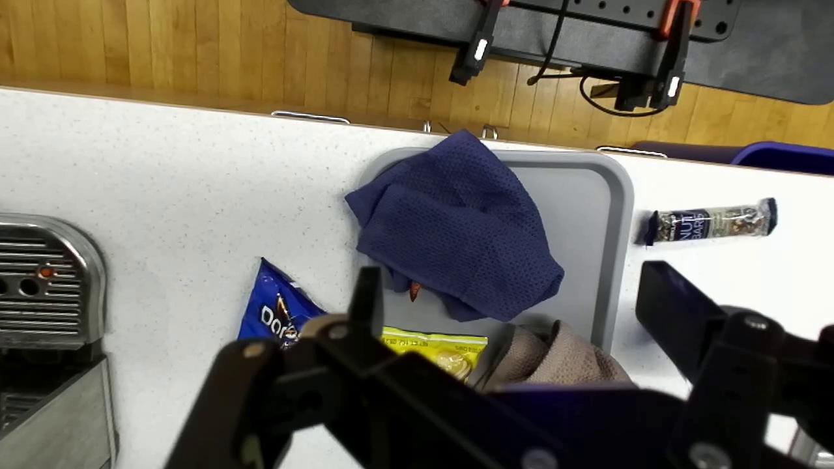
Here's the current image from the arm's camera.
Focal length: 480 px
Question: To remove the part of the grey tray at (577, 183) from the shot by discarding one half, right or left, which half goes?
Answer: right

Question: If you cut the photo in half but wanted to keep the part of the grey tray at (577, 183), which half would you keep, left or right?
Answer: right

